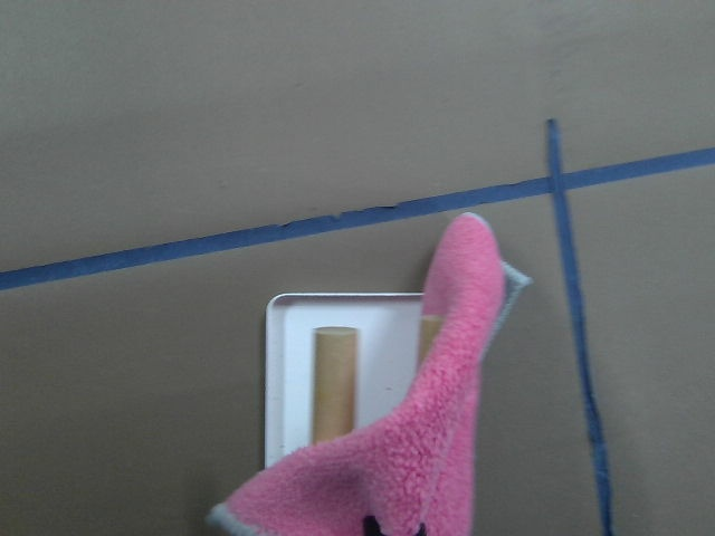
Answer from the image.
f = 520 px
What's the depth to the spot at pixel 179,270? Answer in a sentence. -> The depth of the spot at pixel 179,270 is 11.8 in.
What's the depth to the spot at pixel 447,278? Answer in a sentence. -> The depth of the spot at pixel 447,278 is 10.8 in.
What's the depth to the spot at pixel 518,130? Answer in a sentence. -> The depth of the spot at pixel 518,130 is 12.2 in.
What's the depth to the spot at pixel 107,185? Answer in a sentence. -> The depth of the spot at pixel 107,185 is 11.7 in.
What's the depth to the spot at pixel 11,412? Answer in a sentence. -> The depth of the spot at pixel 11,412 is 11.7 in.
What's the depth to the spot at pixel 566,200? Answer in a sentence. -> The depth of the spot at pixel 566,200 is 12.4 in.
